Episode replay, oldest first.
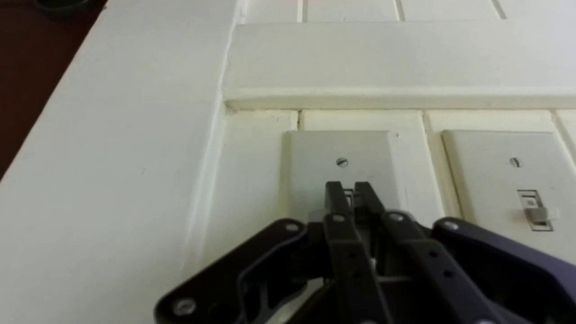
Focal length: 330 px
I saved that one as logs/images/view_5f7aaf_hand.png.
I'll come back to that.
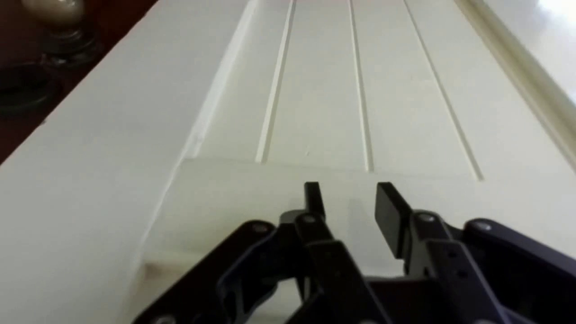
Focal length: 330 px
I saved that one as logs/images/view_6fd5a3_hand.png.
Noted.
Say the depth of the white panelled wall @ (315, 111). approx. 292 millimetres
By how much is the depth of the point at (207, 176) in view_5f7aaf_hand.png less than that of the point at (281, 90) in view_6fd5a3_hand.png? 125 millimetres
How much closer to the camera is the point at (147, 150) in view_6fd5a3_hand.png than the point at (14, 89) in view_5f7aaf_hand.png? 36 millimetres
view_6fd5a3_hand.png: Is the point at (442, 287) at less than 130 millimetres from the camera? yes
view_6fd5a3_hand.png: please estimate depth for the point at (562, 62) approx. 347 millimetres
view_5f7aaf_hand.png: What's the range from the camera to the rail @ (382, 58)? approx. 222 millimetres
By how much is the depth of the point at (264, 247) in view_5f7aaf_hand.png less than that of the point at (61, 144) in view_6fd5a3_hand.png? 117 millimetres
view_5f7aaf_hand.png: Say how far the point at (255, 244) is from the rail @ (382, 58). approx. 165 millimetres
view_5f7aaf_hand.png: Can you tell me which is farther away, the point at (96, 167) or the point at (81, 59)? the point at (81, 59)
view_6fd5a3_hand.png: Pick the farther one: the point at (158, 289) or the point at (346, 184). the point at (346, 184)
